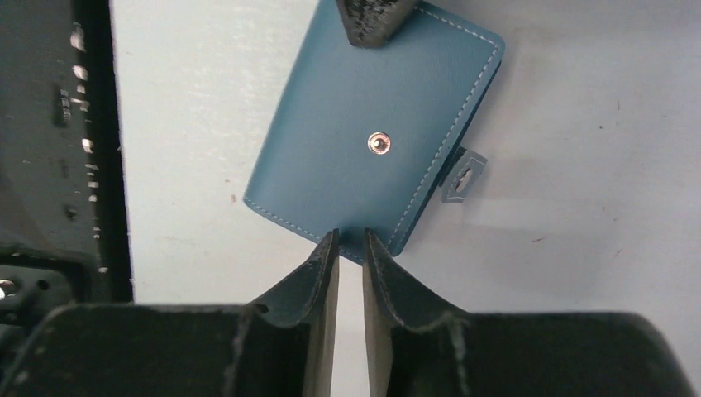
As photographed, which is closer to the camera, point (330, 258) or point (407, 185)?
point (330, 258)

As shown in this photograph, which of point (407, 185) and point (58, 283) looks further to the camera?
point (58, 283)

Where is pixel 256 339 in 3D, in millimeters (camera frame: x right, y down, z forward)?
(-10, 15, 37)

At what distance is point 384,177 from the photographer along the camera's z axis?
145mm

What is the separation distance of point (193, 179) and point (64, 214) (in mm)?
71

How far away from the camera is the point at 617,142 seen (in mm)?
163

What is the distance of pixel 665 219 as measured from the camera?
0.173 meters

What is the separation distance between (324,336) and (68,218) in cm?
17.3

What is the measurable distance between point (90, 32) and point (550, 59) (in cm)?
20.2

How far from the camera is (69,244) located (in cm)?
18.5

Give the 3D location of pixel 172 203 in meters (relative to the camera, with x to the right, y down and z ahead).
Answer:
(-0.091, 0.002, 0.179)

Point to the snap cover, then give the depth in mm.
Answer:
(381,141), 142 mm

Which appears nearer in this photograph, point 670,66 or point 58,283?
point 670,66

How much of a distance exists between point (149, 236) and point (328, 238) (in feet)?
0.366

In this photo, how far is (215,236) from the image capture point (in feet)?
0.602

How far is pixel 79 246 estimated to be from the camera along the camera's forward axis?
0.607 feet

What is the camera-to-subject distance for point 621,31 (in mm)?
149

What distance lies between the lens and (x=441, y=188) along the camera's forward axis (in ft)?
0.541
